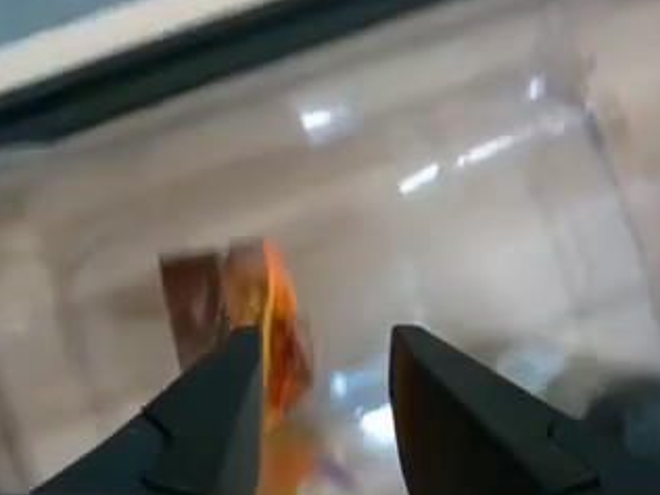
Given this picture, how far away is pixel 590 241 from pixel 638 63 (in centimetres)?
7.6

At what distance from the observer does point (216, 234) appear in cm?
26.0

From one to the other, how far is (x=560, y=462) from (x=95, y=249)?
219 millimetres

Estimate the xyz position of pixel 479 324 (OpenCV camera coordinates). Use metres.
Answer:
(0.058, 0.030, 0.273)

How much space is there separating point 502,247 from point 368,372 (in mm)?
73

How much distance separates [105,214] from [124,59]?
0.059 m

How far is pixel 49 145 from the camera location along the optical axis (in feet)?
0.821

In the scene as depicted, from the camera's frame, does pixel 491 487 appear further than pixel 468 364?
No

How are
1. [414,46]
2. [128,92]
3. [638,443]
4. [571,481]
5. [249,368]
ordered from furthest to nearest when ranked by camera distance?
[414,46] → [128,92] → [638,443] → [249,368] → [571,481]

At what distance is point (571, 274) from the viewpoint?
27.9 centimetres

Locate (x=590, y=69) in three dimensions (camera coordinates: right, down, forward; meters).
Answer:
(0.105, -0.072, 0.283)

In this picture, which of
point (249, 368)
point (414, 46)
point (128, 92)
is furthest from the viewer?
point (414, 46)

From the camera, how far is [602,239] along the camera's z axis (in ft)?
0.924

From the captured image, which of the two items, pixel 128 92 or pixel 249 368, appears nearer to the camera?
pixel 249 368

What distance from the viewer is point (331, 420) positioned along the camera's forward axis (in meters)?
0.260

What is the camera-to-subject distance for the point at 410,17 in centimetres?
27.3

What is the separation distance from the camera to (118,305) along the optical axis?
0.253 m

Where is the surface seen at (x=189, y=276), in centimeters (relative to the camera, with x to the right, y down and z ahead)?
(-5.3, 1.1, 25.0)

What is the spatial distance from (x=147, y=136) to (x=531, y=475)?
0.730 feet

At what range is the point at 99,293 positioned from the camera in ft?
0.829

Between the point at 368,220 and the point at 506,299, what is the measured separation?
0.207ft

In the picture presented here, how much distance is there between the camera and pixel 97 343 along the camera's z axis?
25.2 centimetres

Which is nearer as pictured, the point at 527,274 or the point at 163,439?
the point at 163,439
